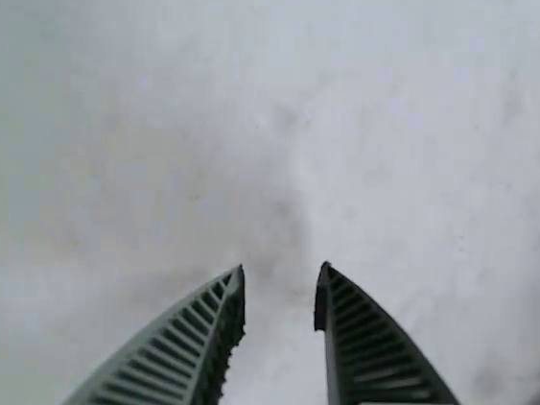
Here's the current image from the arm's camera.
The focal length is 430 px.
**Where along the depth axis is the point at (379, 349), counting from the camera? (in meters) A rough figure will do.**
Its depth is about 0.09 meters.

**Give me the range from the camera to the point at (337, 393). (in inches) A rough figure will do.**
3 inches.

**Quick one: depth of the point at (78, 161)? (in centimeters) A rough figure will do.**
The depth is 13 centimeters.

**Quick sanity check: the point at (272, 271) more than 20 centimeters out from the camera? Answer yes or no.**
No

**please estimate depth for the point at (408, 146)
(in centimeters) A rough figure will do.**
Around 13 centimeters.

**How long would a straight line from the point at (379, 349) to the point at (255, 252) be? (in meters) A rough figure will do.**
That's roughly 0.05 meters.

